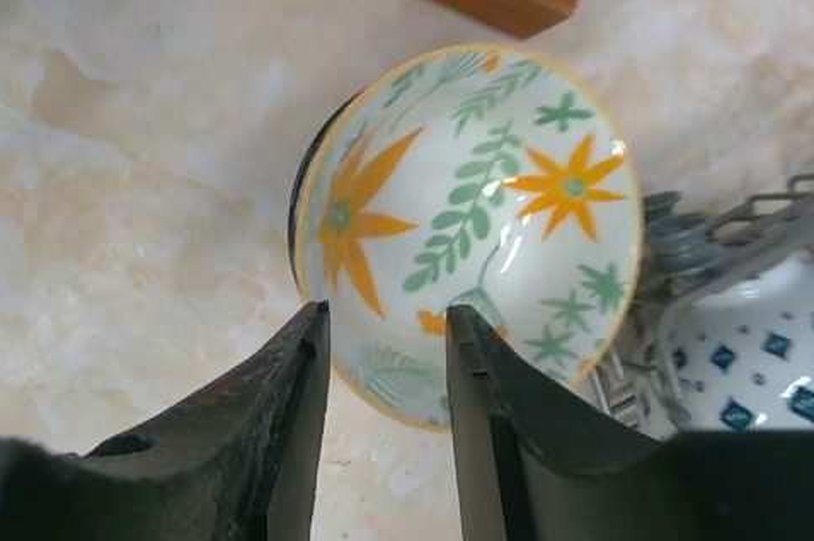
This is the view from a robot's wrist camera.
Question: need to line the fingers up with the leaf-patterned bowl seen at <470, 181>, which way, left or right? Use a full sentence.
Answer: Relative to the gripper, the leaf-patterned bowl seen at <470, 181> is on the right.

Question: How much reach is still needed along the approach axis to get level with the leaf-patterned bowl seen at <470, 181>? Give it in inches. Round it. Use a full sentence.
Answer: Counting only the direction the gripper points, the leaf-patterned bowl seen at <470, 181> is ahead of the jaw tips by 3 in.

